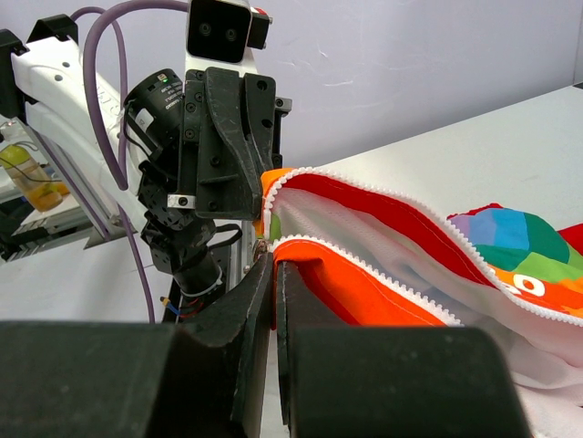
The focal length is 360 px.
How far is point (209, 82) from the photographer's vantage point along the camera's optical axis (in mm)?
233

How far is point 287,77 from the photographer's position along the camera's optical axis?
695 mm

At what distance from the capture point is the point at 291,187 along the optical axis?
0.167 metres

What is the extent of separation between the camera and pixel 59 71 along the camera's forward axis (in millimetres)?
363

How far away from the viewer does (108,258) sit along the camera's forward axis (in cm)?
72.1

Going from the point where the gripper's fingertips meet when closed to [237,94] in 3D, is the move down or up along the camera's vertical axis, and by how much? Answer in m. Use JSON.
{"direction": "up", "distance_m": 0.103}

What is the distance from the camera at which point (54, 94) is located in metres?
0.371

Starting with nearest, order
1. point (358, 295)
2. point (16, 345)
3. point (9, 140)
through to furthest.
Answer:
point (16, 345) → point (358, 295) → point (9, 140)

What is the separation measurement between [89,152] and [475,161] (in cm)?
58.2

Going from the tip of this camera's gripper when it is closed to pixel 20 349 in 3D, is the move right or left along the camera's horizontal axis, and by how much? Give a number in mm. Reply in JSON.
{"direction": "left", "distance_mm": 19}

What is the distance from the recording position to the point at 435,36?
2.227ft

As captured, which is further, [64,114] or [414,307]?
[64,114]

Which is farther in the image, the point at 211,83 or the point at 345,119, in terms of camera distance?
the point at 345,119

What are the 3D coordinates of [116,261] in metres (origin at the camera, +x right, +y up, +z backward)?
(-0.347, -0.073, -0.701)

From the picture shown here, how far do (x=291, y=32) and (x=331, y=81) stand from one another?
0.119 m

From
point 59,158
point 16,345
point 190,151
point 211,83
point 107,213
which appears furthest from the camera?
point 107,213

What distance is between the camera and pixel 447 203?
53.8 cm

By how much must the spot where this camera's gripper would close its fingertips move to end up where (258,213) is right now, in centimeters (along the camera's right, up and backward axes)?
(-1.0, 2.2, -2.7)

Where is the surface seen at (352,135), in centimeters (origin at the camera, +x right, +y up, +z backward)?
(13.1, 19.2, -77.3)

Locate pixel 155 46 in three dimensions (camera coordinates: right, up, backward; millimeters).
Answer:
(-244, 319, -633)

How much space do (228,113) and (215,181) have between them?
44 mm

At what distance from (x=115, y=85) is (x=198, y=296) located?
0.436 metres

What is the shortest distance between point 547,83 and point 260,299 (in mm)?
911

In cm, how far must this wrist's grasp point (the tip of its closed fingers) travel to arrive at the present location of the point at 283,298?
4.9

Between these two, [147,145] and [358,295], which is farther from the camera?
[147,145]

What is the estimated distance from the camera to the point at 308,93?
716 mm

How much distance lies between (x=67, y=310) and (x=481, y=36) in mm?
920
